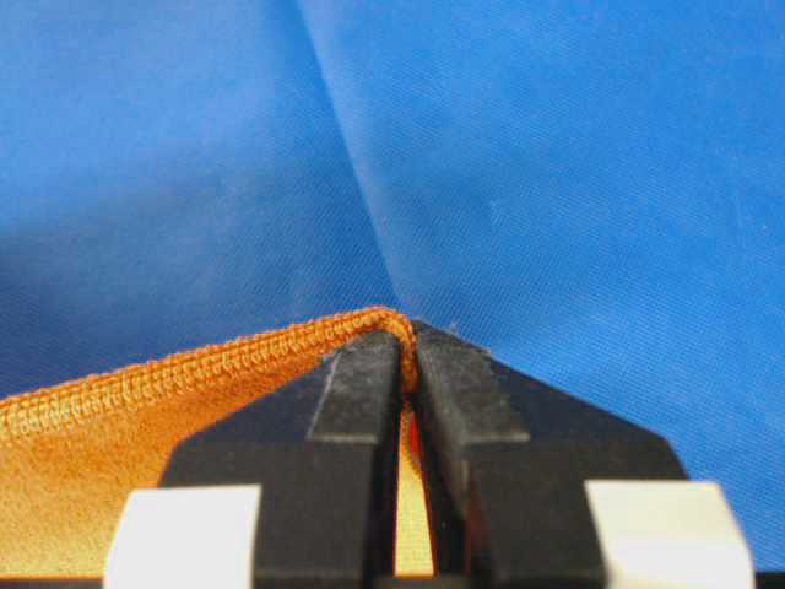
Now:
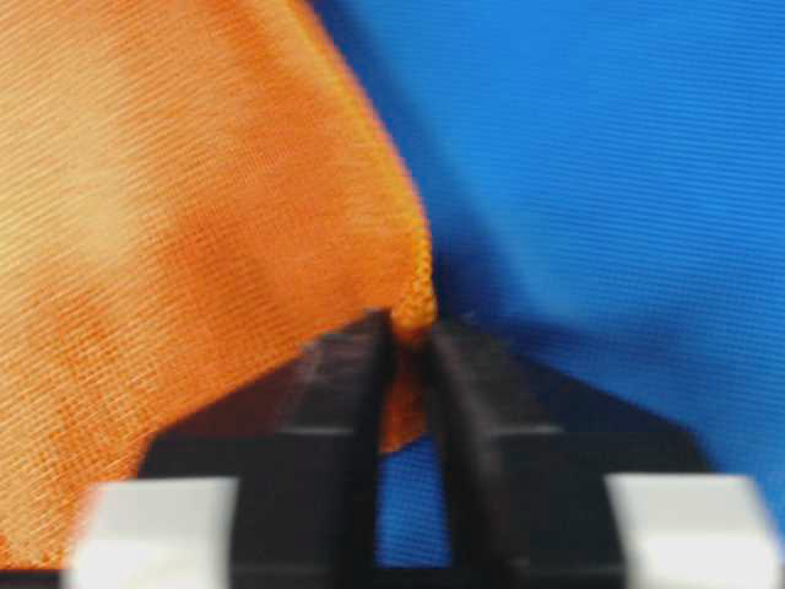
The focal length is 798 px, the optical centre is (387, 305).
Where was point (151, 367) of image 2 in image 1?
out of view
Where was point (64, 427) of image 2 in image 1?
out of view
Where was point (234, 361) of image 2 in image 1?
out of view
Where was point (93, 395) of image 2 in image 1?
out of view
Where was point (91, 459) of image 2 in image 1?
out of view
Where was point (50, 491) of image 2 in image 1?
out of view
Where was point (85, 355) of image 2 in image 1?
out of view
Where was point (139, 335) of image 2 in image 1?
out of view
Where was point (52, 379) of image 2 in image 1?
out of view
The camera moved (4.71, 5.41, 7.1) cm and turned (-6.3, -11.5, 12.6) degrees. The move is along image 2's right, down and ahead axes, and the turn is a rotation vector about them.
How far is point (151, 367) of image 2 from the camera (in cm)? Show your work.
In image 1: out of view, so can't triangulate
Estimated depth ≈ 16.9 cm
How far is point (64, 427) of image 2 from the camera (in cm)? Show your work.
In image 1: out of view, so can't triangulate
Estimated depth ≈ 17.0 cm
